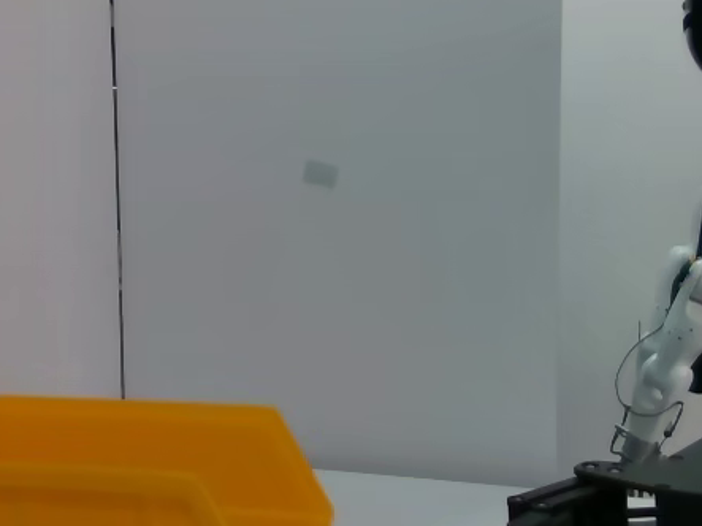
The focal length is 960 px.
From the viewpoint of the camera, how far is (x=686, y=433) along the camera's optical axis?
7.849 ft

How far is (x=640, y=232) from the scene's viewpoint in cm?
225.9

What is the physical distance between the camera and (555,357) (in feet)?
2.703

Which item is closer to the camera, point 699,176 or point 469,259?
point 469,259

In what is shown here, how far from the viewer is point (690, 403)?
94.25 inches

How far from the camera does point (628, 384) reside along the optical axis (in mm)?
1977

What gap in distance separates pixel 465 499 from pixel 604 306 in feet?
5.395

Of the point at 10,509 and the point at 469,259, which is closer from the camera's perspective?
the point at 10,509

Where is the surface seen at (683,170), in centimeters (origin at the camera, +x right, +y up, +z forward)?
(72.4, 20.2, 218.2)

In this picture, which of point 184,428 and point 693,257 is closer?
point 184,428

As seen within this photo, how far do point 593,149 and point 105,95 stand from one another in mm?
1666

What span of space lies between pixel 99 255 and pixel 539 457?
16.76 inches

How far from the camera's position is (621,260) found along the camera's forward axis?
2295mm

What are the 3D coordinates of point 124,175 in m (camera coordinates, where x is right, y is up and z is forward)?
(-0.212, 0.083, 0.895)

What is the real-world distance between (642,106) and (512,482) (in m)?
1.595

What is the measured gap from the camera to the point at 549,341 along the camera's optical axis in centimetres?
82.3

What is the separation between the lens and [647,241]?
2.254 m

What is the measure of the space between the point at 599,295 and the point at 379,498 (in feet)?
5.442

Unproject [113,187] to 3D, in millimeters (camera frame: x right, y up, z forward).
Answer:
(-222, 71, 892)

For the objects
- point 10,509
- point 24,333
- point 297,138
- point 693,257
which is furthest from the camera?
point 693,257

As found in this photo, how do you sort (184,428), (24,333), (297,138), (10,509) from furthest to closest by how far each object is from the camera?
(297,138) → (24,333) → (184,428) → (10,509)

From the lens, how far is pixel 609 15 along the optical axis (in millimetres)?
2312

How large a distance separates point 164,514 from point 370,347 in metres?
0.444
